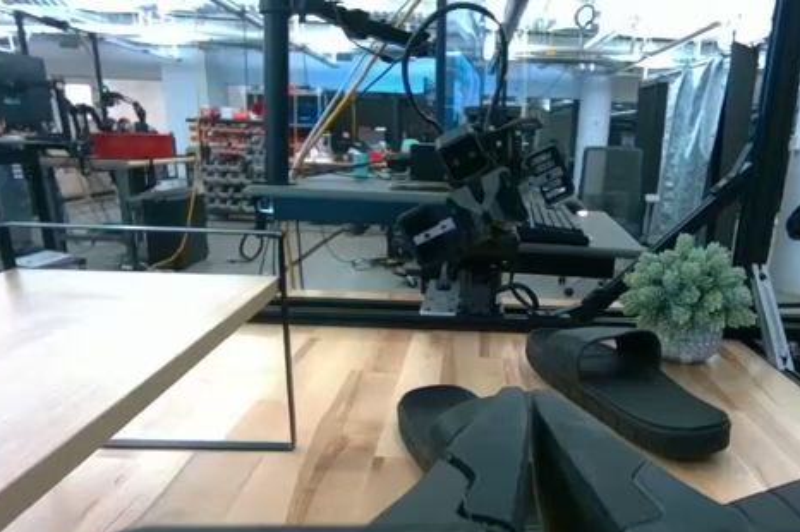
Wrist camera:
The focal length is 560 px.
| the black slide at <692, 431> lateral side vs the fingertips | Right. |
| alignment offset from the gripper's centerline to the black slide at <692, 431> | 17.5 centimeters to the right / 20.1 centimeters down. |
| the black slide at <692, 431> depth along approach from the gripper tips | 32.0 centimeters. |
